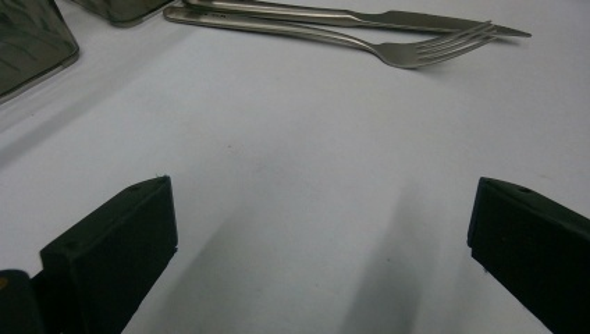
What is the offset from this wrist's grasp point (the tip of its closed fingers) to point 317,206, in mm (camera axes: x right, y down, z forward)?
(0, 9, 11)

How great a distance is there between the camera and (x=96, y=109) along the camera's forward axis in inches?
5.51

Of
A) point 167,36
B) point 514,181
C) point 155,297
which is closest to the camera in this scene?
point 155,297

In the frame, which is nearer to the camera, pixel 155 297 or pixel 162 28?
pixel 155 297

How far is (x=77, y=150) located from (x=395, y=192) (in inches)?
5.41

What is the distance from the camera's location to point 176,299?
0.327 ft

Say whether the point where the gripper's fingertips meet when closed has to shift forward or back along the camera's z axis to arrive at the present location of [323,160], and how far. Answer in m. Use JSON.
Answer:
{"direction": "forward", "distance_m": 0.024}

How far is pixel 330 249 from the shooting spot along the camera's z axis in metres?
0.12

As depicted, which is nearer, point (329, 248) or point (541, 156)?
point (329, 248)

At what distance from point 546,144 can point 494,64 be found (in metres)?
0.06

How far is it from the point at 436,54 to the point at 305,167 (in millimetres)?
116

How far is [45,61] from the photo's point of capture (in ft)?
0.47

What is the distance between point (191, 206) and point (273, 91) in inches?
2.92

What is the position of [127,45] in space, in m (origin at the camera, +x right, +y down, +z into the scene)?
(-0.093, -0.068, 0.166)

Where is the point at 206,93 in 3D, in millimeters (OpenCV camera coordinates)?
(-45, -37, 152)

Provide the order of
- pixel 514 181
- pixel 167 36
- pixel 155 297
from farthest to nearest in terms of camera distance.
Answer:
pixel 167 36, pixel 514 181, pixel 155 297

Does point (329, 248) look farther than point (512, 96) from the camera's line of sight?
No

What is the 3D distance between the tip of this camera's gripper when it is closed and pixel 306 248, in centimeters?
2.4

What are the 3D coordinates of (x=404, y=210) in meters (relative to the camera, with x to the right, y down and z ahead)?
(0.046, 0.018, 0.127)

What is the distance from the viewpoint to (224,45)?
0.17 metres

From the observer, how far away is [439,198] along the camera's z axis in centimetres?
13.3

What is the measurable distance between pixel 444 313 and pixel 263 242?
69mm

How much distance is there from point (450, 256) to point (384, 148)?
0.06m

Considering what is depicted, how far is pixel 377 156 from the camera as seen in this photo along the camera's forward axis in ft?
0.47

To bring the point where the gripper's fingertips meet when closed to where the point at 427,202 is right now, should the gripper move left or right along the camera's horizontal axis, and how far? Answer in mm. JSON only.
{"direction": "right", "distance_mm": 48}

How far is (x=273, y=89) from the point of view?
15.9 cm

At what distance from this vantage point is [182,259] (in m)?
0.11
